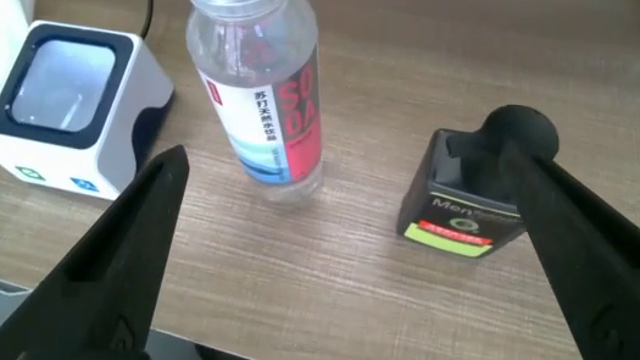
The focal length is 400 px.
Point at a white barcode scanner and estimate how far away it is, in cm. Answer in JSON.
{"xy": [77, 116], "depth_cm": 27.9}
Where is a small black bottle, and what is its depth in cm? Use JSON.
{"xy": [460, 216], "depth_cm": 21.9}
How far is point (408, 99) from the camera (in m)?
0.34
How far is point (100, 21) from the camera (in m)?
0.40
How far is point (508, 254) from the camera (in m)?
0.28
